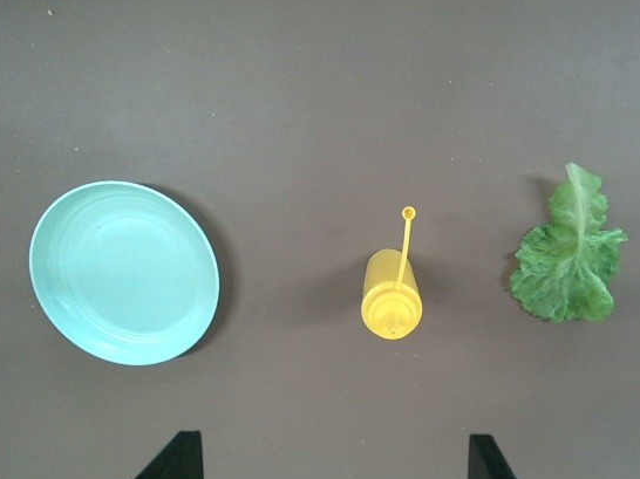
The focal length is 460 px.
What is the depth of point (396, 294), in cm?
34.2
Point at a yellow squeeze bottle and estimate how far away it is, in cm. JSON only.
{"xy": [392, 301], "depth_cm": 34.1}
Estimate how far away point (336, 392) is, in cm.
52.7
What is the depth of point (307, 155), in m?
0.461
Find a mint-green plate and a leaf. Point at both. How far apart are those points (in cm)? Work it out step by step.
Mint-green plate: pixel (123, 265), depth ≈ 48.7 cm
Leaf: pixel (569, 259), depth ≈ 46.2 cm
Offset across the image ≈ 47.0 cm
Depth offset = 48.7 - 46.2 = 2.5 cm
Straight-line distance = sqrt(offset across the image^2 + depth offset^2) = sqrt(47.0^2 + 2.5^2) = 47.1 cm
